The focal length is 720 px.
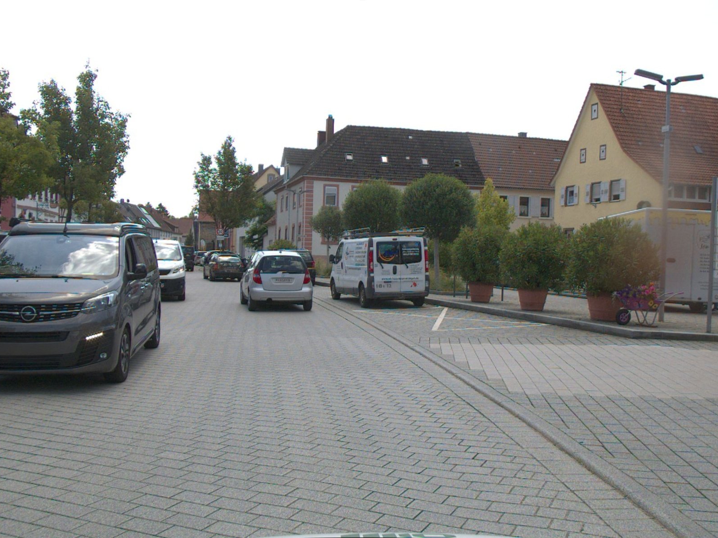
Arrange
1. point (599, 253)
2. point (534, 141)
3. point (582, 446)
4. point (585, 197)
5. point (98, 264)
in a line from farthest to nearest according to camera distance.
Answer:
point (534, 141)
point (585, 197)
point (599, 253)
point (98, 264)
point (582, 446)

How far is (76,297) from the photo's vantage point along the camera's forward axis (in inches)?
347

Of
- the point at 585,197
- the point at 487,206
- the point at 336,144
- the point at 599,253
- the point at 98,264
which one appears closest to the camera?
the point at 98,264

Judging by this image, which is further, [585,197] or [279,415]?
[585,197]

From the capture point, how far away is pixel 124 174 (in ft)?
80.1

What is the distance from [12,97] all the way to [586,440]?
14891mm

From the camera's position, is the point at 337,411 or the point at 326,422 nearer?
the point at 326,422

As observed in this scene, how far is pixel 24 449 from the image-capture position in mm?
6004

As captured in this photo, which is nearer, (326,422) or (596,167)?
(326,422)

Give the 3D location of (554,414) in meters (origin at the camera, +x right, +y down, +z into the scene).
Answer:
(1.96, 1.40, 7.29)

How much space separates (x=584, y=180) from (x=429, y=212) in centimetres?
2641

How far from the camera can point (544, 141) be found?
64975mm

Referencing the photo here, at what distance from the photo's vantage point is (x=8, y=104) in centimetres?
1608

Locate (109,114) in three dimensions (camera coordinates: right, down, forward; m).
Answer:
(-7.79, -4.60, 22.57)

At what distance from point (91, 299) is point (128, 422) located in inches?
92.0

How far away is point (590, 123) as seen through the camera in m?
49.1

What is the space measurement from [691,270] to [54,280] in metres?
17.4

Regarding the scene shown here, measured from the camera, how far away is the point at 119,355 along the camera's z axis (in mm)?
8992

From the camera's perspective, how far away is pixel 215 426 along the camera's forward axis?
675cm

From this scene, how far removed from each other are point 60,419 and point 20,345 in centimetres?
186

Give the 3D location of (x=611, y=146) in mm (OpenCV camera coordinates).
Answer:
(16390, -7573, 46915)

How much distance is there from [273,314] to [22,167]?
705 centimetres

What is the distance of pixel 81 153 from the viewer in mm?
22030
